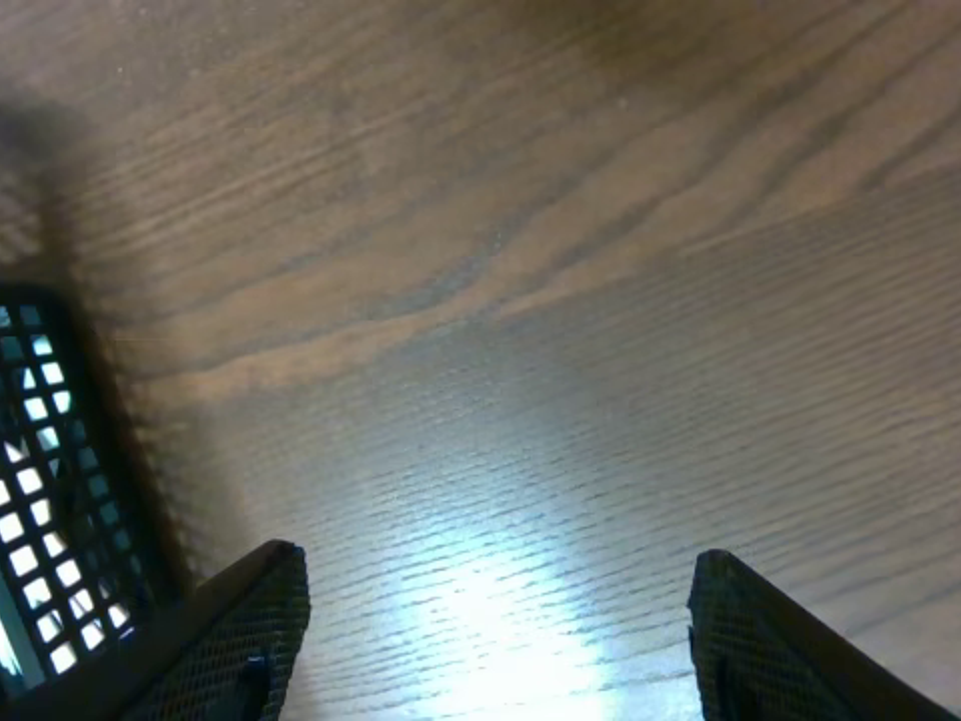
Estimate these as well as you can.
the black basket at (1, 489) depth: 21.7 centimeters
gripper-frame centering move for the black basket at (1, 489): left by 16.7 centimeters, down by 5.9 centimeters
